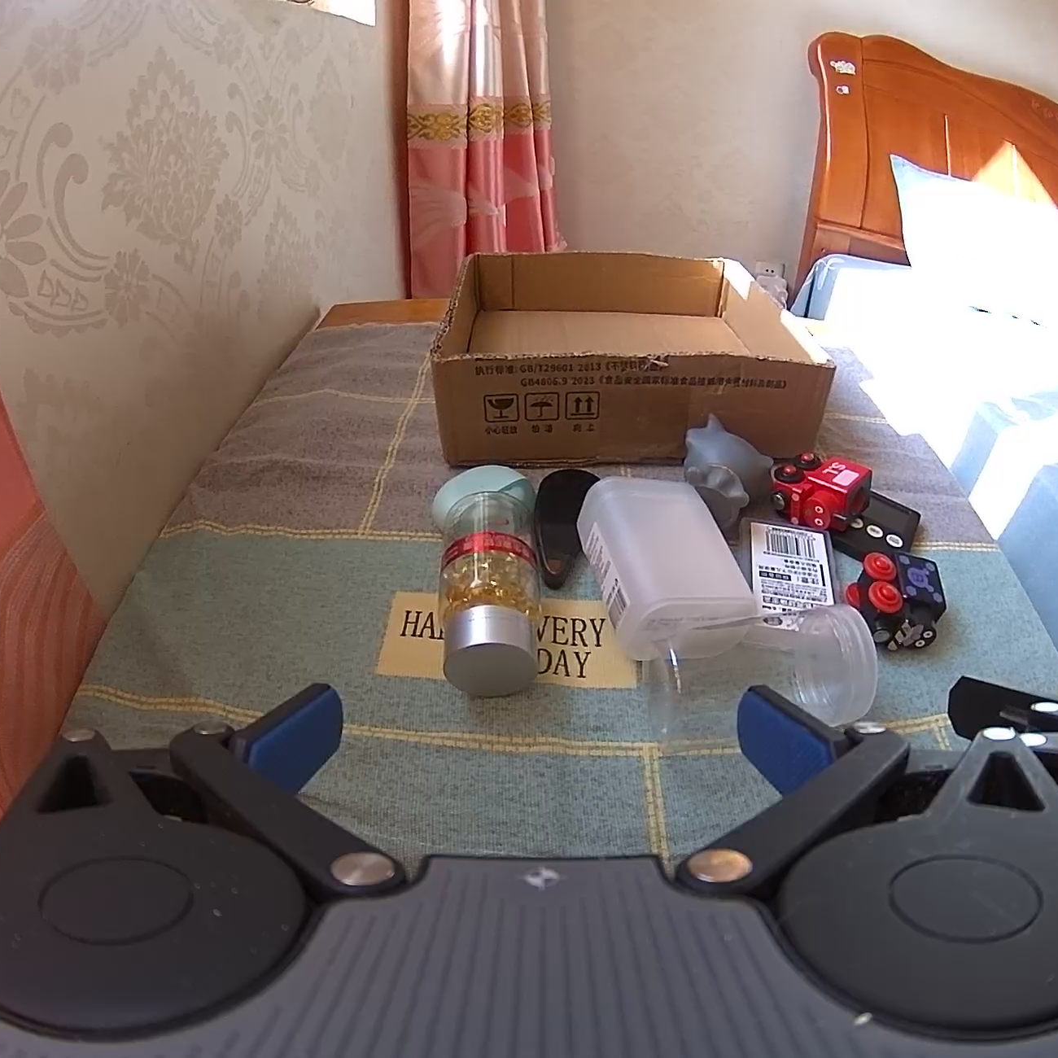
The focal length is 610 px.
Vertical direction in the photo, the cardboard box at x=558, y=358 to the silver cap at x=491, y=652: down.
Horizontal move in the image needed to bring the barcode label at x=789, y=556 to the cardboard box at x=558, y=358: left.
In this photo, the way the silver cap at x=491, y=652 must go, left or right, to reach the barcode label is right.
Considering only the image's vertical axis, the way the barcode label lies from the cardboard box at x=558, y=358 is down.
